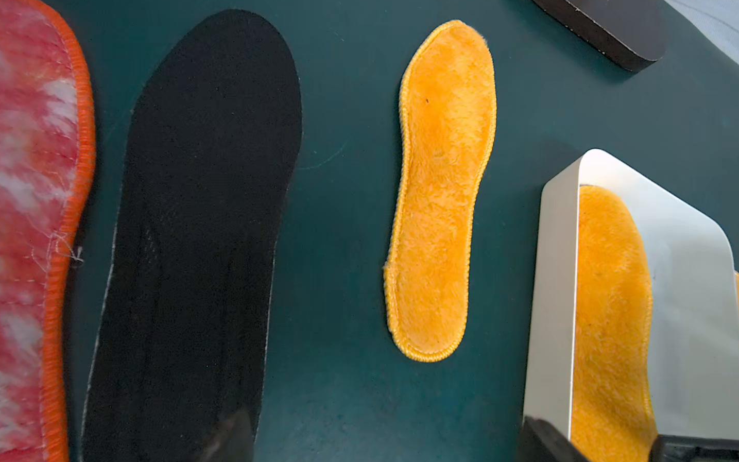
- From where this photo was taken, how far away is point (323, 410)? A rough figure will do. Don't use digits.
- Seventeen centimetres.
- Find the distance between point (271, 334) and the camera. A rough figure will do. Don't use digits.
- Seventeen centimetres.
- Using depth, how far is point (586, 310) from point (492, 309)? A rough figure will do. Don't use digits.
- Seven centimetres.
- Work out how far point (492, 309) is from the camera's viewpoint. A rough figure will do. Don't use digits.
- Twenty-two centimetres.
- is the camera less than 10 centimetres away from point (485, 282)
- No.
- What depth would a depth sensor at the camera report for point (586, 310)? A rough figure will do. Don't use digits.
- Twenty-three centimetres.
- What's the range from the camera to point (625, 175)? A rough figure will do. Don't use digits.
- Twenty-five centimetres.
